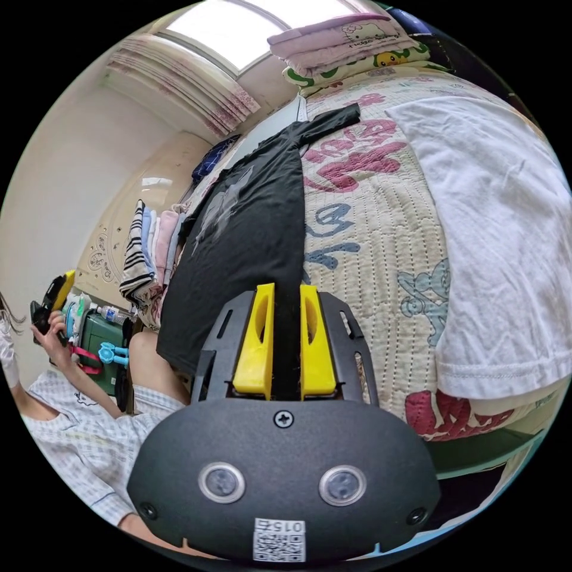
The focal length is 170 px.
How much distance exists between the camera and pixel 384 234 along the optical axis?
14.7cm

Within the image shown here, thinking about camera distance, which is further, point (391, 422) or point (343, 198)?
point (343, 198)

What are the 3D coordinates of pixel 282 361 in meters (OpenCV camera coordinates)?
(-0.002, 0.072, 0.160)

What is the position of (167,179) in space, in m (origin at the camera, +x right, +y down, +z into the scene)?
(-1.139, -1.087, 1.206)

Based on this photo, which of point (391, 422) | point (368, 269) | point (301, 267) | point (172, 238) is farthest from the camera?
point (172, 238)

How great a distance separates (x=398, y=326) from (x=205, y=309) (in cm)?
28.1

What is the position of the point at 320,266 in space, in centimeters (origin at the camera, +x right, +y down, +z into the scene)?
(4.1, -2.6, 18.1)

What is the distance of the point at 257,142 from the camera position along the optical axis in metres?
0.581

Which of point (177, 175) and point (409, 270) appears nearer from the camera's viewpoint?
point (409, 270)

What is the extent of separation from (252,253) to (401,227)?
0.195 m

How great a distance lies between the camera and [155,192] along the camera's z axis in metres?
1.136

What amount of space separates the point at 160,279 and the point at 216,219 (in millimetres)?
373

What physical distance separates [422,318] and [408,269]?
0.044 meters

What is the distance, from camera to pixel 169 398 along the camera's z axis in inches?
12.56

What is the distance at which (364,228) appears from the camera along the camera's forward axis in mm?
165

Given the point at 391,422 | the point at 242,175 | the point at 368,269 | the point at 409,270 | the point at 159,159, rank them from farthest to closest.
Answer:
1. the point at 159,159
2. the point at 242,175
3. the point at 368,269
4. the point at 409,270
5. the point at 391,422

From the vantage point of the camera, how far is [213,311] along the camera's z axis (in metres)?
0.258

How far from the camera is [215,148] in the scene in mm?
1274

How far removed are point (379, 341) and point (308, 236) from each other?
0.151m

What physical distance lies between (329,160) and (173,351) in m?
0.501

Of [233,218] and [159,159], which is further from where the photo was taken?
[159,159]

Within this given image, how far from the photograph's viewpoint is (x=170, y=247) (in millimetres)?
612

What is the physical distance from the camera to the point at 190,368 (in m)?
0.248
